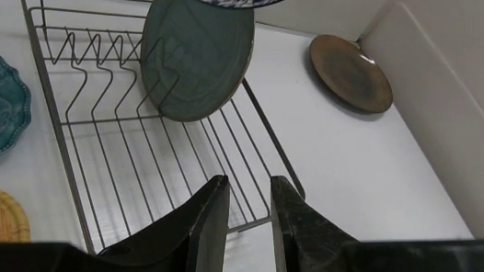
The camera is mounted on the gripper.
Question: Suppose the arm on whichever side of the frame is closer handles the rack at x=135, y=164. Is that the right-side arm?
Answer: no

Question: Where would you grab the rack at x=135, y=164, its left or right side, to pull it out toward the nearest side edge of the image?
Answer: left

